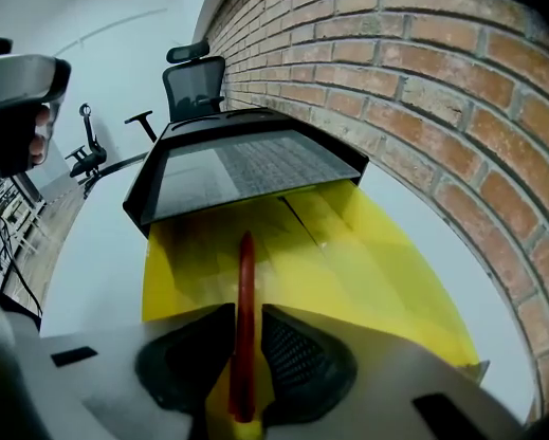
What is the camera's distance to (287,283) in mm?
128

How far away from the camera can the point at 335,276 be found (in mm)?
135

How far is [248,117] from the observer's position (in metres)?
0.227

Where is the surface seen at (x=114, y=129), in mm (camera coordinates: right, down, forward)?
(-2203, -1334, 1427)

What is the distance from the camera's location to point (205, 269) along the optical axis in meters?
0.130

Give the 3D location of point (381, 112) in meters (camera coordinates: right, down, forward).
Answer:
(0.211, -0.204, 0.253)

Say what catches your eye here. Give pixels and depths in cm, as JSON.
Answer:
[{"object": "yellow floor", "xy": [367, 255], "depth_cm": 14.9}, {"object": "lid", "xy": [251, 165], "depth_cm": 14.8}, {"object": "thin red pen", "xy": [245, 266], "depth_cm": 12.7}]

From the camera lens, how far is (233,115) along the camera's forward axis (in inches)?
9.57

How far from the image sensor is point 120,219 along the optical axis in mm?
170

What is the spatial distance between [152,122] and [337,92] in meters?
2.562

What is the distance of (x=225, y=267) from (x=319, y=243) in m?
0.093

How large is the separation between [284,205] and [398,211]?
17.8cm

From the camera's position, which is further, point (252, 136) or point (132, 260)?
point (252, 136)

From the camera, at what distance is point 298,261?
14.3 centimetres

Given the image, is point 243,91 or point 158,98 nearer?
point 243,91

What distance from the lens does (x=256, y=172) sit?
0.455 feet

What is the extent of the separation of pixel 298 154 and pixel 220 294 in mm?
156
